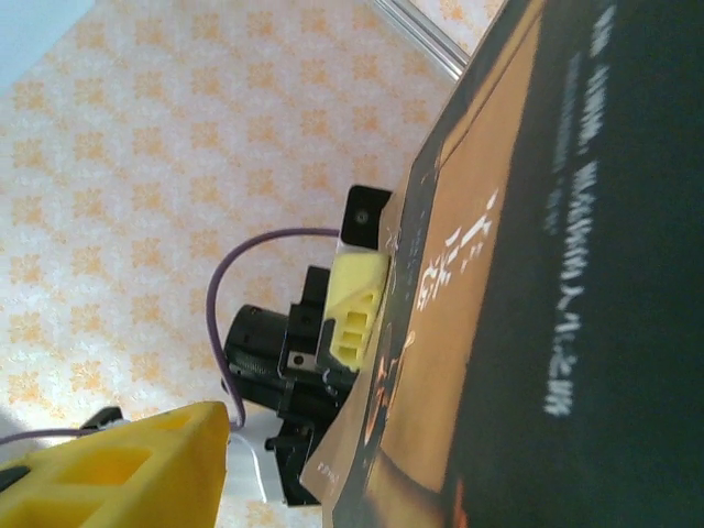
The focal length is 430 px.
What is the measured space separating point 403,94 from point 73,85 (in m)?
0.567

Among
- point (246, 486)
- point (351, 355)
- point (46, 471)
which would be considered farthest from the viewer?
point (246, 486)

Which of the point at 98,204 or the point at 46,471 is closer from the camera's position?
the point at 46,471

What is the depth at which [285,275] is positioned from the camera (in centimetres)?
74.6

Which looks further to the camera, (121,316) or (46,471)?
(121,316)

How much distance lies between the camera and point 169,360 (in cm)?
71.7

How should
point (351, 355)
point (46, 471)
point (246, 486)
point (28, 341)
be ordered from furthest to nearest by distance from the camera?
1. point (28, 341)
2. point (246, 486)
3. point (351, 355)
4. point (46, 471)

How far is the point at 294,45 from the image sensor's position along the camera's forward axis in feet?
2.509

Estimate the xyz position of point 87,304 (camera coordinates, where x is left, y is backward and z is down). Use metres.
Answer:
(0.445, -0.705, 0.072)

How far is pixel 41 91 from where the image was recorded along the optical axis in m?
0.709

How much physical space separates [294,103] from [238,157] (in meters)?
0.139

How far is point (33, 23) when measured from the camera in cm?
67.3

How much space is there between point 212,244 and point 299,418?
48.5 cm

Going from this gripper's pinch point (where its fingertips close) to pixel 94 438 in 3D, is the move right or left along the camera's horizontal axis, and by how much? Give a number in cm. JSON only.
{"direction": "left", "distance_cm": 4.5}

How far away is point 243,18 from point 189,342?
574 mm

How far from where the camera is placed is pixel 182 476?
0.232ft

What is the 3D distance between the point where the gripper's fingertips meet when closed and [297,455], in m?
0.259

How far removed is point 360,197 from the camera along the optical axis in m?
0.274

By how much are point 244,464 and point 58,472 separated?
30.2 centimetres

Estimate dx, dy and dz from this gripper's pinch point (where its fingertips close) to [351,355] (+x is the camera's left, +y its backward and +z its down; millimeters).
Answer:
(3, -115, 11)

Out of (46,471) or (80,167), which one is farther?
(80,167)

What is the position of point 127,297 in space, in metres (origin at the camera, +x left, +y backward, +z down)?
(0.383, -0.713, 0.062)

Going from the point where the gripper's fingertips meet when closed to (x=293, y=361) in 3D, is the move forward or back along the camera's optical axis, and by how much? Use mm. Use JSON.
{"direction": "forward", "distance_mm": 158}

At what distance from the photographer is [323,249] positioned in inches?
29.73

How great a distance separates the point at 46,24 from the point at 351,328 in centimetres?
81.0

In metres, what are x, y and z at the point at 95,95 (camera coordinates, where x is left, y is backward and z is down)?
(0.441, -0.719, -0.279)

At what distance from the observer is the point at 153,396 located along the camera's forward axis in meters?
0.711
